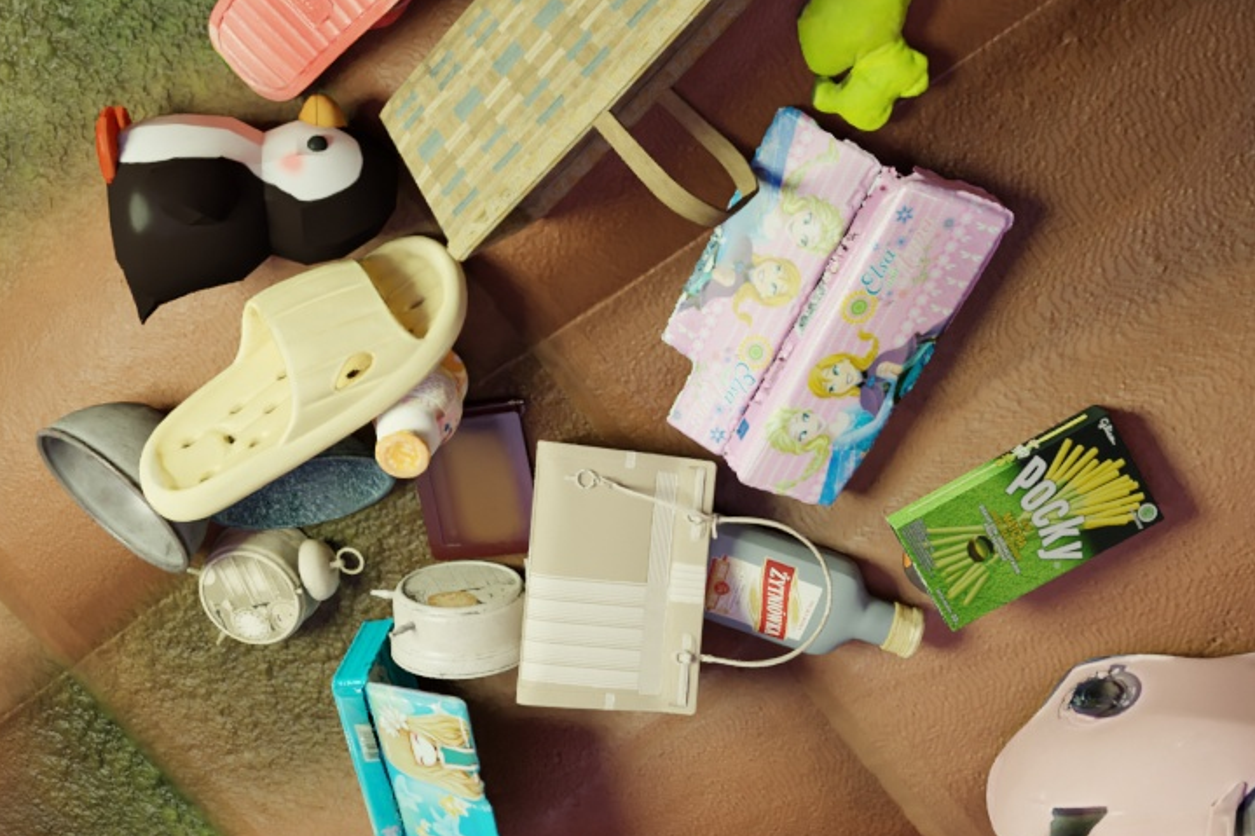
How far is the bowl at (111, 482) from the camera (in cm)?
115.9
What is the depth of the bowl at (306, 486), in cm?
113.7
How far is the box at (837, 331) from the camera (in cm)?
101.1
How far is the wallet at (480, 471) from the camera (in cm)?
114.2
